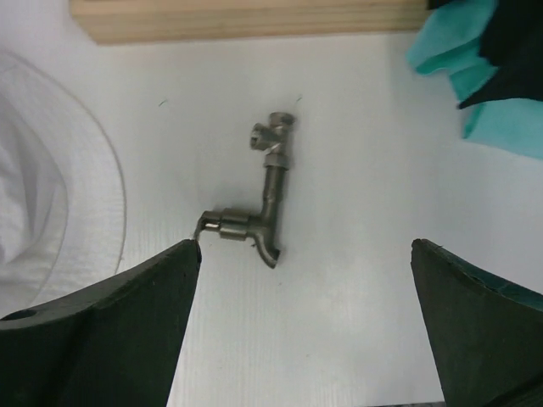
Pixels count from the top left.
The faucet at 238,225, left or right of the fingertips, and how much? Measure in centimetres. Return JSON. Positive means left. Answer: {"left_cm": 6.3}
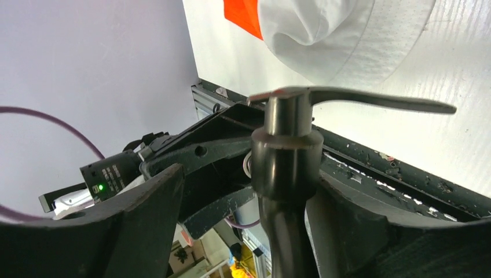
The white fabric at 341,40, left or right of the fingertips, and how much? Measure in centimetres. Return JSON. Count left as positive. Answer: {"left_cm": -10.9}
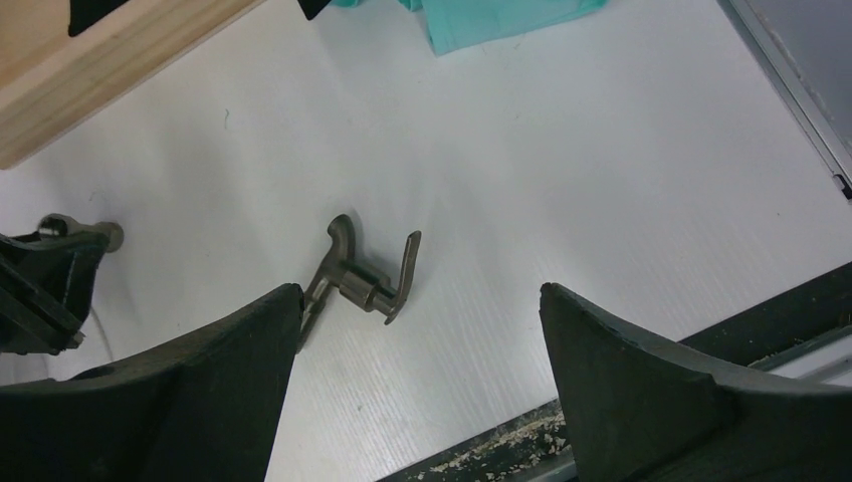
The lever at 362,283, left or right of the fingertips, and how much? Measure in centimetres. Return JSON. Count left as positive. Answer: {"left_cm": 4.1}
